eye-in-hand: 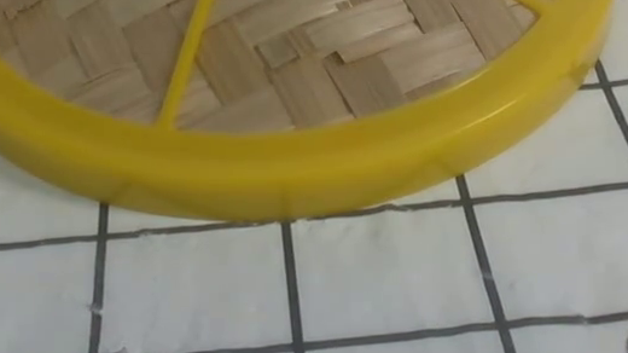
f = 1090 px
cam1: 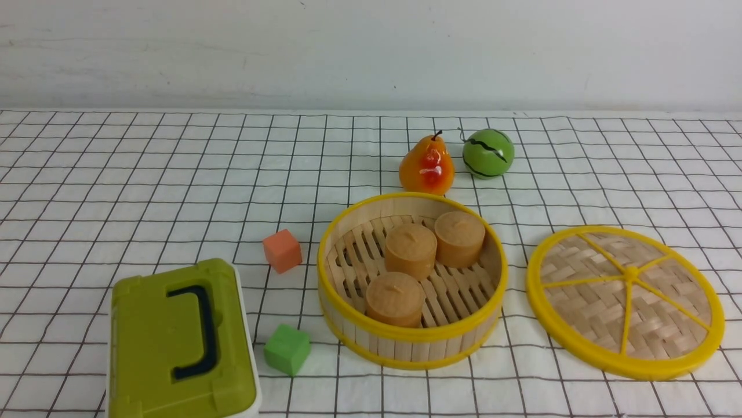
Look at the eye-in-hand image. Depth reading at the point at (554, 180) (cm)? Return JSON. {"value_cm": 29.5}
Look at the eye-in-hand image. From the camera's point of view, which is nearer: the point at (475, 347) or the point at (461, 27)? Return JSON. {"value": "point at (475, 347)"}
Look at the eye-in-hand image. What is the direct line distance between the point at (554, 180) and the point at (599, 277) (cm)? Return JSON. {"value_cm": 3.2}
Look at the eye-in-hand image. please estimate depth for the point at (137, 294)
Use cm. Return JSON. {"value_cm": 27.8}
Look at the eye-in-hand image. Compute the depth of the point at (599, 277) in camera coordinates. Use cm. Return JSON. {"value_cm": 27.3}
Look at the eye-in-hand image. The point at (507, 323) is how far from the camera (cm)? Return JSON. {"value_cm": 26.6}
